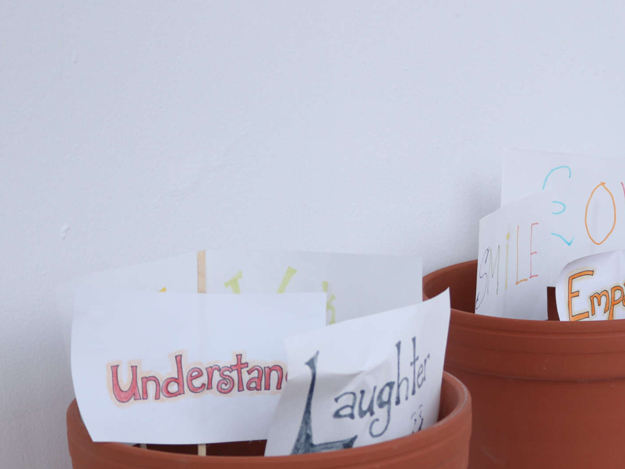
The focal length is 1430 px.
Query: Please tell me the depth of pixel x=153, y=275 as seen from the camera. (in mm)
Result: 624 millimeters.
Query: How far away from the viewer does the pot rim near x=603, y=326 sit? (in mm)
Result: 678 millimeters.
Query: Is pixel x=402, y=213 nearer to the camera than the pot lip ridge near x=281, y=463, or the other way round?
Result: The pot lip ridge near x=281, y=463.
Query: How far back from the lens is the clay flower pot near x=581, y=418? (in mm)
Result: 696 millimeters.
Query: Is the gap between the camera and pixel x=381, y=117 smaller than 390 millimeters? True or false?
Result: False.
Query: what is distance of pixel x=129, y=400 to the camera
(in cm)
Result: 57.6 centimeters.
